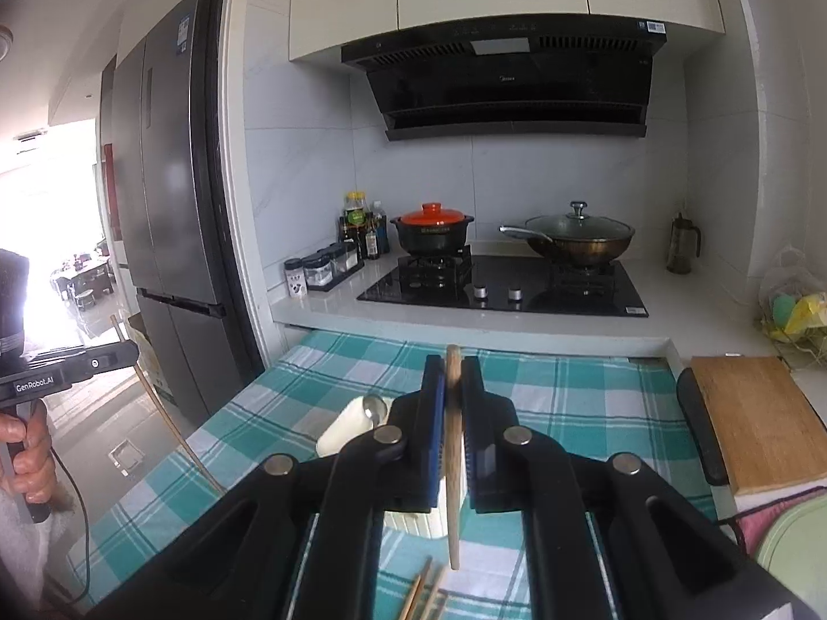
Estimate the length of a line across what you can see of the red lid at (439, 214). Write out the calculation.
Physical span: about 17.2 cm
Edge pixels: (406, 214), (463, 214)
Span in the image = 463 - 406 = 57 px
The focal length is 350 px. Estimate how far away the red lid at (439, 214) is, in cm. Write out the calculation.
Distance from the camera = focal length * physical span / span in the image = 350 * 17.2 / 57 = 105.6 cm
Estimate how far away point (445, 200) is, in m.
1.29
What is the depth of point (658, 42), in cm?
63.0
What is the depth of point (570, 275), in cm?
90.7
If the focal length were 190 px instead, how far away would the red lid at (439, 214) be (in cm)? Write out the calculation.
Distance from the camera = focal length * physical span / span in the image = 190 * 17.2 / 57 = 57.3 cm
